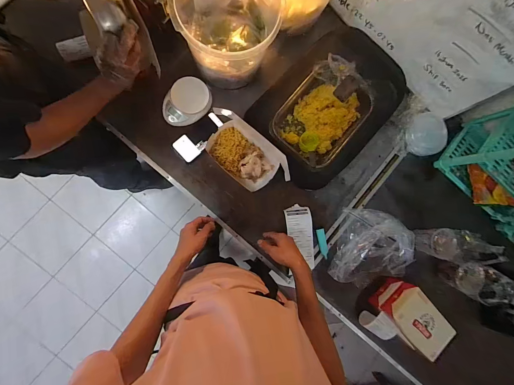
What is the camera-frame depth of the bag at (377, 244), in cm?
79.0
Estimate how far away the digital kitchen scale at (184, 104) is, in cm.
76.6
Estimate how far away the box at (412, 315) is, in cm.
77.2
